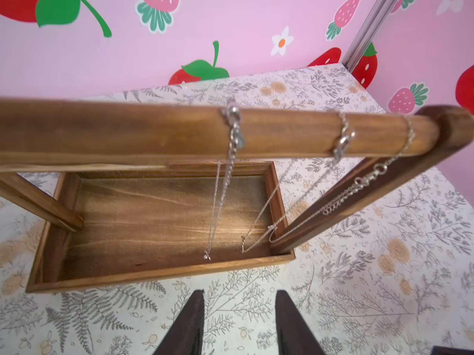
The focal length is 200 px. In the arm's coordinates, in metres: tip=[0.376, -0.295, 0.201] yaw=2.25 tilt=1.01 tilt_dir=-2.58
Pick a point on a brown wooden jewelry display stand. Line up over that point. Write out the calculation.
Brown wooden jewelry display stand: pixel (126, 211)
Going straight down, the gripper lands at: (219, 304)
Offset right in the picture ≈ -0.139 m
Offset up in the picture ≈ 0.108 m
Picture right, in the arm's axes = (cos(yaw), sin(yaw)) = (cos(2.25), sin(2.25)) = (-0.628, 0.778)
Picture up, in the arm's axes = (-sin(yaw), cos(yaw)) = (-0.778, -0.628)
Move = offset right * picture right + offset up * picture up = -0.139 * (-0.628, 0.778) + 0.108 * (-0.778, -0.628) = (0.003, -0.176) m
Goal = tip + move = (0.376, -0.295) + (0.003, -0.176) = (0.379, -0.471) m
Length of the move = sqrt(0.003^2 + (-0.176)^2) = 0.176 m
Lined up before moving (within 0.02 m)? 0.176 >= 0.02, so no
